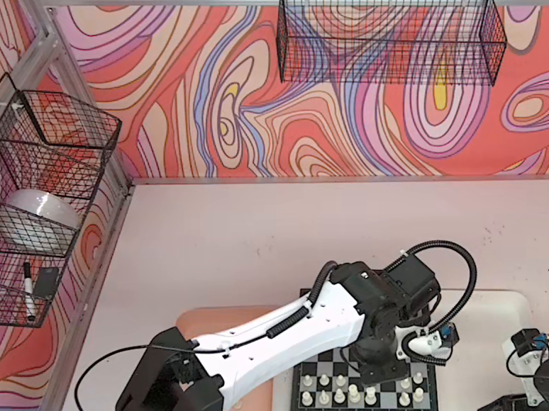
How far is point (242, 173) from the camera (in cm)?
125.8
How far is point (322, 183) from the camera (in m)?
1.268
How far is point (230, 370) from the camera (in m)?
0.469
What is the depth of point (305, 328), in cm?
52.7
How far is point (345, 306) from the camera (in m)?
0.559
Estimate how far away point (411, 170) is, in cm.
126.9
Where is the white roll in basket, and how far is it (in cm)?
(37, 220), 71.1 cm
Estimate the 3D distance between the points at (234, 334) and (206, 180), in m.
0.834
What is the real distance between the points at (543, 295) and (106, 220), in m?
0.980
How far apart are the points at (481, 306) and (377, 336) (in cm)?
45.7
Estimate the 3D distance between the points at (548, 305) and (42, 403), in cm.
96.9
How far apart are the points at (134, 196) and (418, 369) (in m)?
0.767
